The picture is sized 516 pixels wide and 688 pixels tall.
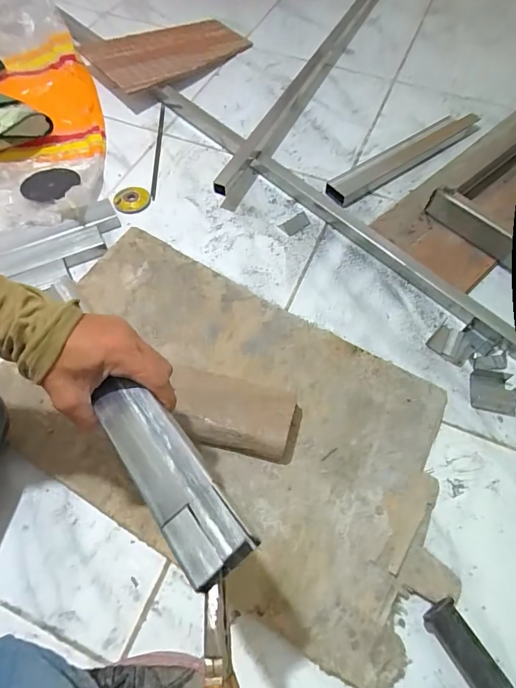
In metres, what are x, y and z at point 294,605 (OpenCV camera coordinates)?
(0.039, 0.279, 0.437)

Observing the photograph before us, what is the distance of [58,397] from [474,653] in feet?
1.50

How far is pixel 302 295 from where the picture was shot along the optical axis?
667 mm

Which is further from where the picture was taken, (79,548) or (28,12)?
(28,12)

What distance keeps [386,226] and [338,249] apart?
101 millimetres

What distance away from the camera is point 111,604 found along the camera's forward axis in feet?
1.48

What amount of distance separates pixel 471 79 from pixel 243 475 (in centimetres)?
110.6

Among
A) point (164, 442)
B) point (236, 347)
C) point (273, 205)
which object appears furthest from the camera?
point (273, 205)

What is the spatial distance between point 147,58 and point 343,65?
489mm

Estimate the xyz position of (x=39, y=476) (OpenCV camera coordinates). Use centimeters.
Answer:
(-27.6, 16.7, 51.6)

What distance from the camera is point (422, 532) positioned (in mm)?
478

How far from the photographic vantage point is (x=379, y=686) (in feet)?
1.31

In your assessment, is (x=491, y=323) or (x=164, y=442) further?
(x=491, y=323)

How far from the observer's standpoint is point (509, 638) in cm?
44.2

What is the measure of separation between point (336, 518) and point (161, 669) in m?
0.23

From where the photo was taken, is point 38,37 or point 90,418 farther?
point 38,37

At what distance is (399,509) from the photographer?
1.612ft

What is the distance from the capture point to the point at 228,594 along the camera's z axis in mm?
456

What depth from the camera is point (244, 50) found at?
41.42 inches

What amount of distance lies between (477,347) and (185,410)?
441 millimetres

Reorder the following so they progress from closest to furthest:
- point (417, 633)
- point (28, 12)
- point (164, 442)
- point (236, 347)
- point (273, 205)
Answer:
point (164, 442) < point (417, 633) < point (236, 347) < point (273, 205) < point (28, 12)

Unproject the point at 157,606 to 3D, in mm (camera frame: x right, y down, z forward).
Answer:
(-111, 287, 449)

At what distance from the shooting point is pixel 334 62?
103.1 centimetres
